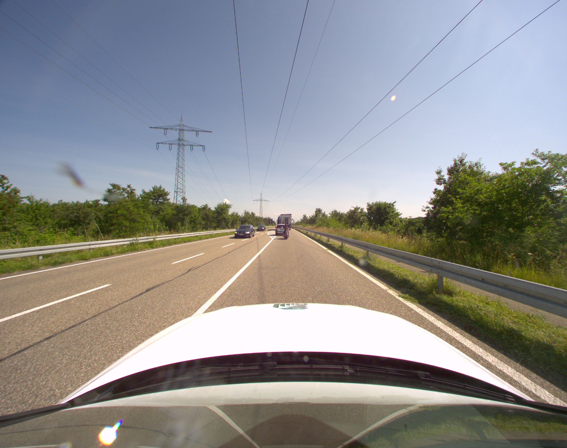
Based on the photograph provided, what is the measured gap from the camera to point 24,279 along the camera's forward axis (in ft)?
20.2

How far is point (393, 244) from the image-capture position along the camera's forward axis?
12.7m

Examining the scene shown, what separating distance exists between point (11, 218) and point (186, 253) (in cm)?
1995

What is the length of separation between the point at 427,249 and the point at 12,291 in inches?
564

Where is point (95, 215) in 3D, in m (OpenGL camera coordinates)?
(-16.95, 0.67, -18.76)

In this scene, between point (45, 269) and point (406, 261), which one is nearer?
point (406, 261)

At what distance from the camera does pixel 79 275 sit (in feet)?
21.6

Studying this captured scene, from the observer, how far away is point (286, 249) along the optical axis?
40.5 ft

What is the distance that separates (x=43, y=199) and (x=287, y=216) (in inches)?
1563

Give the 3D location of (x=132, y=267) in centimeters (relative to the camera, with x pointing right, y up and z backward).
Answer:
(-558, -159, -761)

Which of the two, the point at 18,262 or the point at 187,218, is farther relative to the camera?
the point at 187,218

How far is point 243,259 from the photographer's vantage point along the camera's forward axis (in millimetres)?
9214

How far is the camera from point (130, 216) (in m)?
22.2

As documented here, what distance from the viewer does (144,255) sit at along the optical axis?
10697 millimetres

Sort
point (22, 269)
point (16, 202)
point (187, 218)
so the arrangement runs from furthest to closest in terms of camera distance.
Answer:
point (187, 218), point (16, 202), point (22, 269)

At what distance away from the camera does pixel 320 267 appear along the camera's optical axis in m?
7.20

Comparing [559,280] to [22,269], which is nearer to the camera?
[559,280]

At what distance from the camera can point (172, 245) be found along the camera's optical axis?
613 inches

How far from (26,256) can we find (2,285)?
325 cm

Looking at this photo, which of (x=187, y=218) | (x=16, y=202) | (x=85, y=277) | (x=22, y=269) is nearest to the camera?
(x=85, y=277)

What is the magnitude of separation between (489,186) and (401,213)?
80.5ft

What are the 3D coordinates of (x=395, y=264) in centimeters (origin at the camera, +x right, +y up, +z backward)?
(404, -153, -794)

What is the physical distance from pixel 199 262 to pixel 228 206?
37552mm
